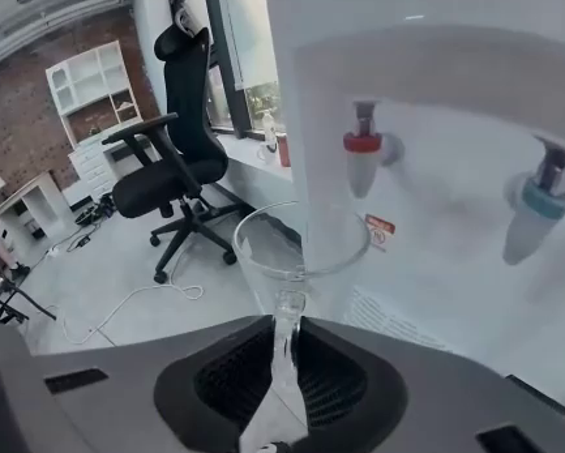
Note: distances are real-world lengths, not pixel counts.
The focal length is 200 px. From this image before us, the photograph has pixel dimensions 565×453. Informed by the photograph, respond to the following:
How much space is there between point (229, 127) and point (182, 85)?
905mm

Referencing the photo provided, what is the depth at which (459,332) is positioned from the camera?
156mm

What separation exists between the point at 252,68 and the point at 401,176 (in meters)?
1.396

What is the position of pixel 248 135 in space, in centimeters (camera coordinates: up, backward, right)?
(70.6, -142.6, -26.8)

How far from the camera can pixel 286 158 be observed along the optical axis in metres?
0.865

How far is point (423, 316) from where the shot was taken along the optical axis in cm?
19.6

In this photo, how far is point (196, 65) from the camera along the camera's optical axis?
68.1 centimetres

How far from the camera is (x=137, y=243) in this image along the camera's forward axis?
1.248 metres

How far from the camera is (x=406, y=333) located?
22.2cm

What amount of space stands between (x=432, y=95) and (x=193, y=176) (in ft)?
2.639

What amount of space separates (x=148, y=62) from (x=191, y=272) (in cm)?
285.2

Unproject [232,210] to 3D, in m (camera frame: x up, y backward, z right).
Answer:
(0.102, -1.275, -0.327)

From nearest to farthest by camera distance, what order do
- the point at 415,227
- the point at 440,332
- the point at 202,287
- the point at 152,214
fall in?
the point at 415,227 → the point at 440,332 → the point at 202,287 → the point at 152,214

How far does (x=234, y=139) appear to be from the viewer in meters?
1.499

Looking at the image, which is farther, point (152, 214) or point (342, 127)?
point (152, 214)

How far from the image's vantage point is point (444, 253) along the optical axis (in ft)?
0.470

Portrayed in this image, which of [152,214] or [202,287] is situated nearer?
[202,287]

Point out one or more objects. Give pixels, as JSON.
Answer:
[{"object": "blue tap", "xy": [538, 208]}, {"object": "clear plastic cup", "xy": [299, 244]}]
